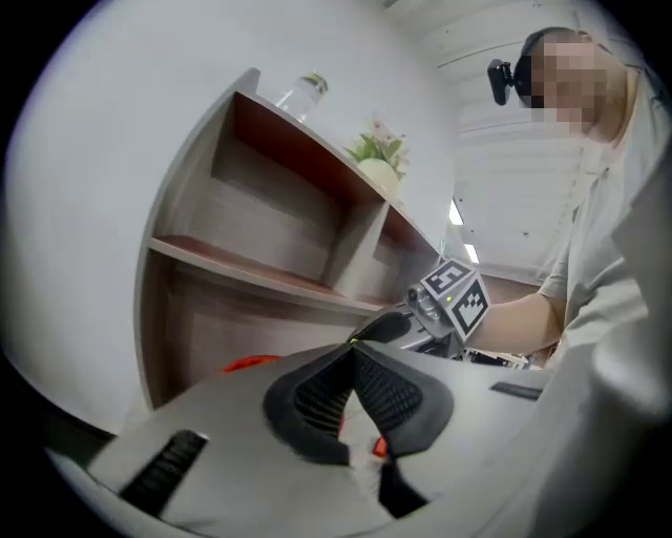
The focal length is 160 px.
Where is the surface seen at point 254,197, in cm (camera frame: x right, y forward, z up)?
(-17.0, 27.0, 13.4)

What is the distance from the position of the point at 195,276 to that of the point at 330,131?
0.43m

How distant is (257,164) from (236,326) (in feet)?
1.09

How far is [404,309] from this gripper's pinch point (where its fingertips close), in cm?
14.8

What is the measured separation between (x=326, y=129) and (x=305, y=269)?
34.2cm

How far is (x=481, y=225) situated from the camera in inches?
94.64

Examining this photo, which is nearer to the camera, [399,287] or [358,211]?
[358,211]

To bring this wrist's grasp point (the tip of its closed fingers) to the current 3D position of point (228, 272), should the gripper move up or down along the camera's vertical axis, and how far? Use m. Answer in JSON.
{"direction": "up", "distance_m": 0.045}

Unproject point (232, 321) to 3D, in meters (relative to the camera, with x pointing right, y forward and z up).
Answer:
(-0.226, 0.279, -0.114)

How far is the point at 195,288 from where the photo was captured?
0.23m

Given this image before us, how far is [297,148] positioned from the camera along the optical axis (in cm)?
22.0

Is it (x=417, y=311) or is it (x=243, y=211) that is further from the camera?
(x=243, y=211)

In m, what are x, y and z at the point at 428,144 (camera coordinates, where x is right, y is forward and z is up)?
(0.406, 0.577, 0.568)

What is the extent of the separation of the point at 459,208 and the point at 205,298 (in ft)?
10.80

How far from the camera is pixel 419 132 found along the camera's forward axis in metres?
0.53

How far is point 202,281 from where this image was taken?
23.6cm

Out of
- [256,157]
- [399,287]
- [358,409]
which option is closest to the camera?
[256,157]

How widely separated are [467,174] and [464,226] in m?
1.47

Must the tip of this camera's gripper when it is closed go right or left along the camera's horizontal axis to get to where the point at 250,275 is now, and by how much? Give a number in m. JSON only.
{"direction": "left", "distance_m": 0.121}

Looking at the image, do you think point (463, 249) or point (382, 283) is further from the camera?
point (463, 249)

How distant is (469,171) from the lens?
5.001 ft

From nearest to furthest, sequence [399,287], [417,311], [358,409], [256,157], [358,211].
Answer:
[417,311]
[256,157]
[358,211]
[358,409]
[399,287]

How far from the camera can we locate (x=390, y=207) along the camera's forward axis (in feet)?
1.02

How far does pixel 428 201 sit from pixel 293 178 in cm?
58.6

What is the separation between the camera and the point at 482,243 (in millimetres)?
2927

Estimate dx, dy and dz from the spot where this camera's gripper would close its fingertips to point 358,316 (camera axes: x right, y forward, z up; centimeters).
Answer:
(4.5, 37.7, -10.9)

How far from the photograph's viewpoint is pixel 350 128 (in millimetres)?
344
